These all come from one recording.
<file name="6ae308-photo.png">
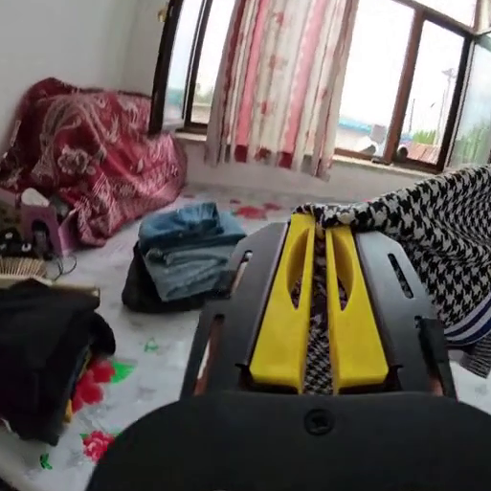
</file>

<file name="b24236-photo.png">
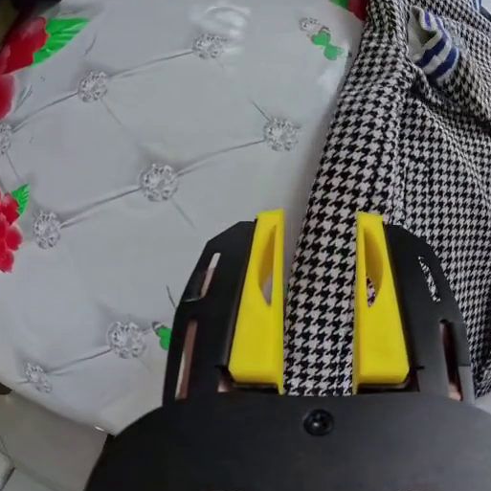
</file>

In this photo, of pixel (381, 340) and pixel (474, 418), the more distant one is pixel (381, 340).
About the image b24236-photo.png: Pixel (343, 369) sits 20.7 cm from the camera.
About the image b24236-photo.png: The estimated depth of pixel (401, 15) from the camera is 19.8 cm.
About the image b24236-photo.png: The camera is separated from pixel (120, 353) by 20.7 cm.
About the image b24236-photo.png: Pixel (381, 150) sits 19.7 cm from the camera.
